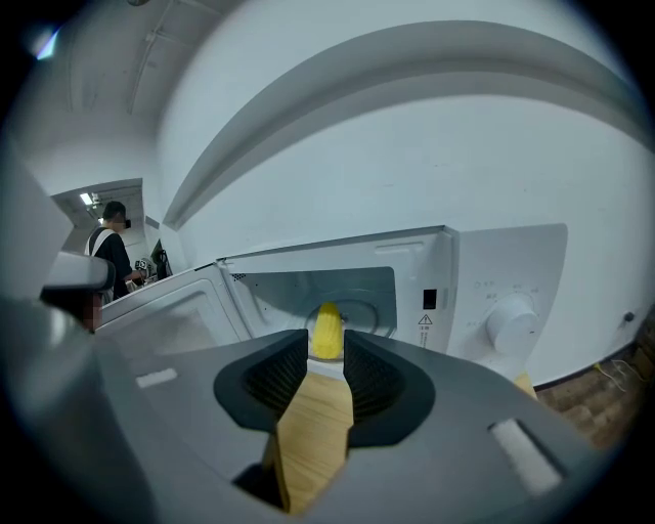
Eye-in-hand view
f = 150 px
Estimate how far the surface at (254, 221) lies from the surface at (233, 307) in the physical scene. 60.6 centimeters
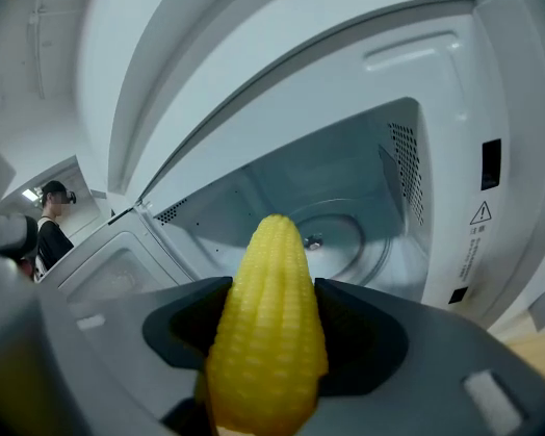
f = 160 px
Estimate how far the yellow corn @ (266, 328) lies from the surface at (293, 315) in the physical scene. 1.4 centimeters
